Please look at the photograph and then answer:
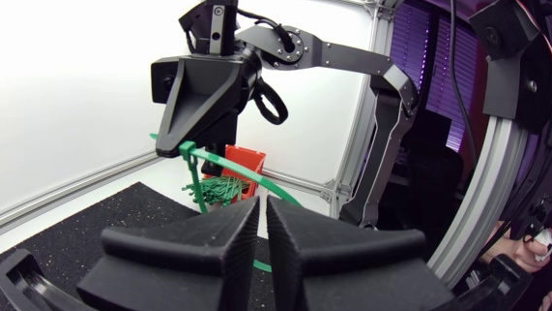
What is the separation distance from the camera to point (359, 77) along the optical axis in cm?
73.1

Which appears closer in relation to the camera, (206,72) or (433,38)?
(206,72)

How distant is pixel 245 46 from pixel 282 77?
0.605m

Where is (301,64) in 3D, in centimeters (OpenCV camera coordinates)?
(3.1, -10.7, 24.3)

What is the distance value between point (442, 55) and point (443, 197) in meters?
1.886

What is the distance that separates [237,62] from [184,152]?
0.077m

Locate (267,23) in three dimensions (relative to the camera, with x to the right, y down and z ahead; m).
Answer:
(-0.008, -0.144, 0.210)

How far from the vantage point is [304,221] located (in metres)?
0.064

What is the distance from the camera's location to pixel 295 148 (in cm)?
86.2

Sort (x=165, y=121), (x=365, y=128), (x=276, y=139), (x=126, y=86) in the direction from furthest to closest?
(x=276, y=139), (x=365, y=128), (x=126, y=86), (x=165, y=121)

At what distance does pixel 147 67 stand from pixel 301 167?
0.698m

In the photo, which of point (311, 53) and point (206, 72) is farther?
point (311, 53)

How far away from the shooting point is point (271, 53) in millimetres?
226

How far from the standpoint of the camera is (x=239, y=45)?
22.0cm

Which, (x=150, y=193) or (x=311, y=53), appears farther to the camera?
(x=150, y=193)

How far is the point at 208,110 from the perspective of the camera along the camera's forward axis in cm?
12.1

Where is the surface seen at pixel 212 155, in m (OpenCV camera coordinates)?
(-0.034, 0.000, 0.114)

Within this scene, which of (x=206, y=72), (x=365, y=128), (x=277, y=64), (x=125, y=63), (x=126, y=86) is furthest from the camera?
(x=365, y=128)

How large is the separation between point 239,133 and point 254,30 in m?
0.705

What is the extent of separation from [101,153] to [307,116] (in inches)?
29.32

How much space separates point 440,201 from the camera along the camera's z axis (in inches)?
43.54

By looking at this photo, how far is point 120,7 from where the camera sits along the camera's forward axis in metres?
0.407

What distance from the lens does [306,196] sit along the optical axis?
824 millimetres
